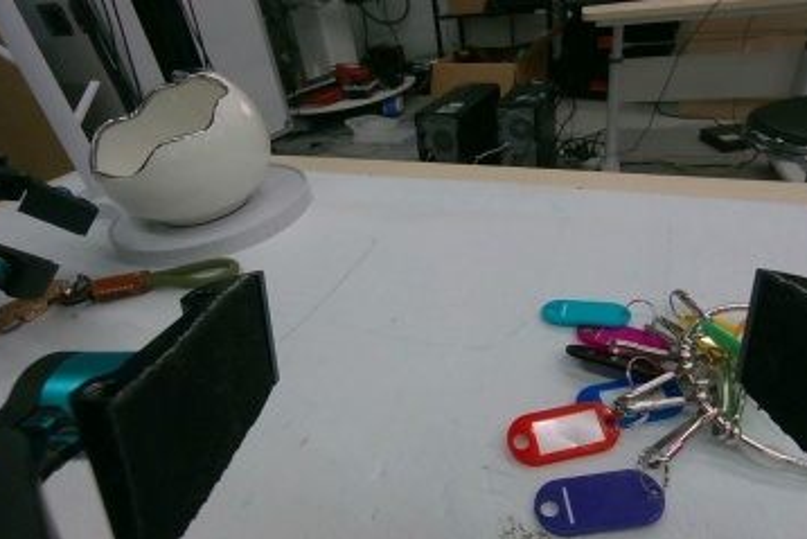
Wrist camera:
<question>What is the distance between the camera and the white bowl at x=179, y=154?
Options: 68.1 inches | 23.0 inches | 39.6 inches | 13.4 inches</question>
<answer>13.4 inches</answer>
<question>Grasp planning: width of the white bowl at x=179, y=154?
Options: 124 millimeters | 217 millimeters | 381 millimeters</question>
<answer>124 millimeters</answer>
